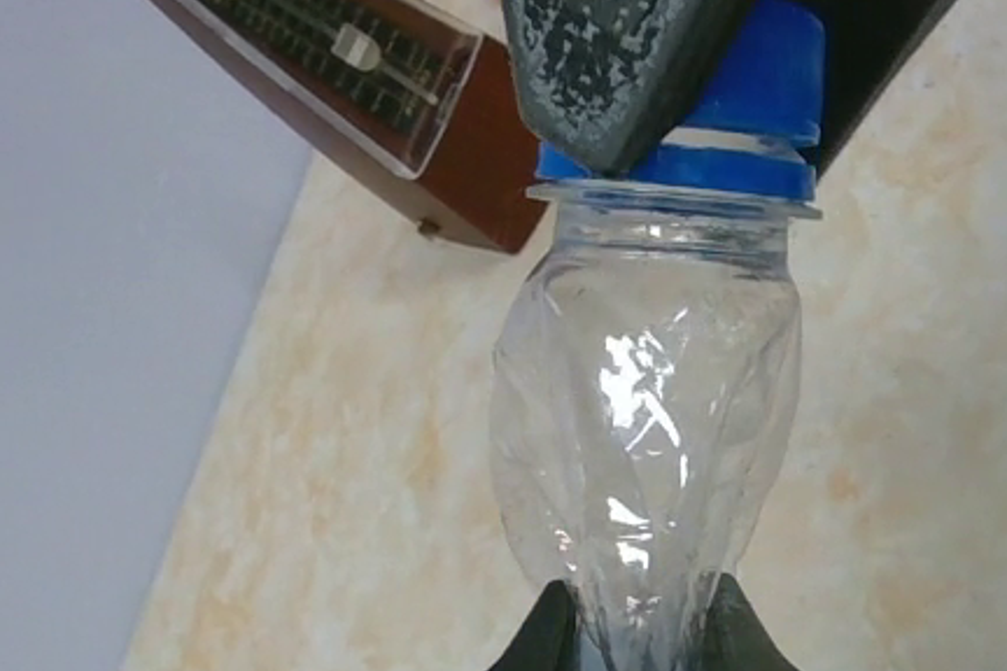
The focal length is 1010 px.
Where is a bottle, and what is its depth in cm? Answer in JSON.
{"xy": [646, 357], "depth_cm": 11.4}
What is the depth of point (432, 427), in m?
0.518
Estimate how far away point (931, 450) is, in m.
0.333
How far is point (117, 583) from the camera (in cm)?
66.0
